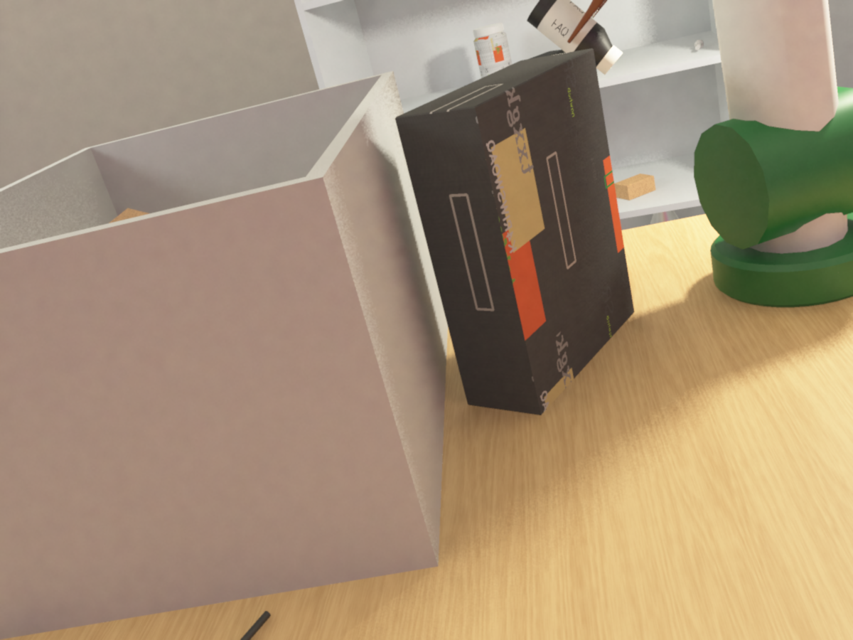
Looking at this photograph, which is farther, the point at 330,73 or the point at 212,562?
the point at 330,73

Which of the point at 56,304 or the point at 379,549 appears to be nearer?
the point at 56,304

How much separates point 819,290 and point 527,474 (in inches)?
10.76

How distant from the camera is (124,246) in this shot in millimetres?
376

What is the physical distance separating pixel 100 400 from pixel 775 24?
0.50 metres

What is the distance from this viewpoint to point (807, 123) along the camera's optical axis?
580 millimetres

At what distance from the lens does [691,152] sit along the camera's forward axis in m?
1.68

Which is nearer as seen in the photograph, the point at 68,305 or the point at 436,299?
the point at 68,305

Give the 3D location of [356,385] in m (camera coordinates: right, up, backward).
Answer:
(-0.034, -0.032, -0.400)

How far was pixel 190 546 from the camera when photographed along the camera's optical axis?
0.44m

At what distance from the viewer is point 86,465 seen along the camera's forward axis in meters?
0.42

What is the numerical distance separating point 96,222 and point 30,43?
278.3 cm

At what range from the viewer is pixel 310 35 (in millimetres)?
1426

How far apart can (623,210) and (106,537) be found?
46.61 inches

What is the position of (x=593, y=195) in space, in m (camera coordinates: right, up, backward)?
(0.124, 0.092, -0.602)

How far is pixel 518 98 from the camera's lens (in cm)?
51.4

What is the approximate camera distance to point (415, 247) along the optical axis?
626 mm

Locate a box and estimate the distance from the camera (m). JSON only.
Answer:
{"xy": [521, 226], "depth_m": 0.524}
